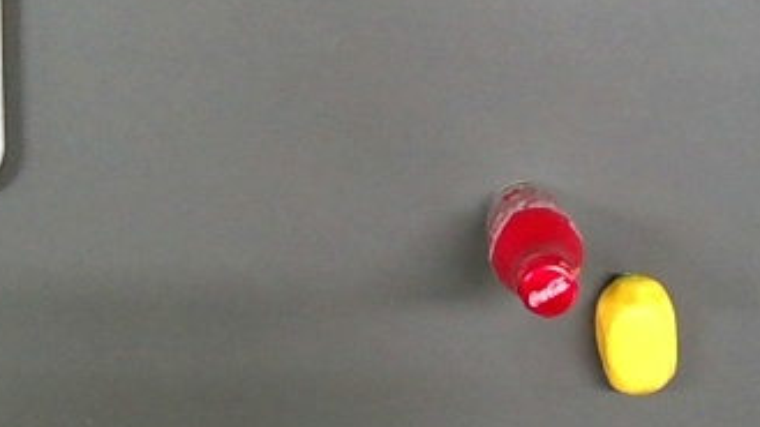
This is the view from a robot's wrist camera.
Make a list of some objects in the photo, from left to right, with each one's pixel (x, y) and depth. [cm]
- red bottle: [537, 250], 44.1 cm
- yellow oval object: [636, 319], 56.3 cm

